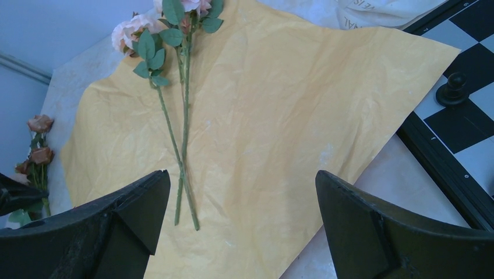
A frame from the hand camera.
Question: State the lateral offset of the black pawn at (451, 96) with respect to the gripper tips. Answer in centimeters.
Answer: right: 16.6 cm

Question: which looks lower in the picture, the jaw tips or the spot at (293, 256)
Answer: the spot at (293, 256)

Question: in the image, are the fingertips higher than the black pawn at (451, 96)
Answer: no

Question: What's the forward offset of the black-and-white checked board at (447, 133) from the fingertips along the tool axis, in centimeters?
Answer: approx. 5.2 cm

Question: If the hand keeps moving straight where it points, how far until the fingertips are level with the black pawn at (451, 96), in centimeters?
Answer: approx. 7.3 cm

